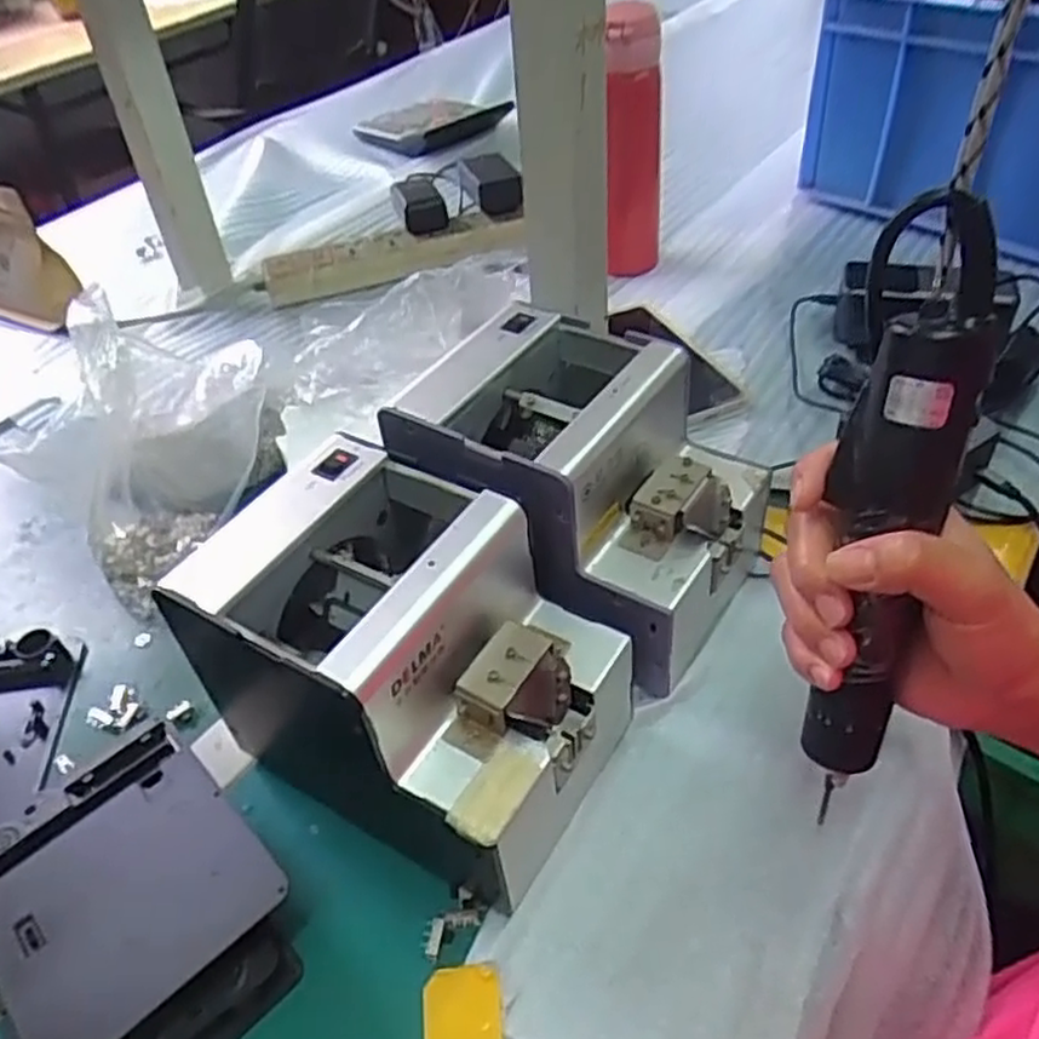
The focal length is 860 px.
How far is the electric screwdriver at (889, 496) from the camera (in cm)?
34.0
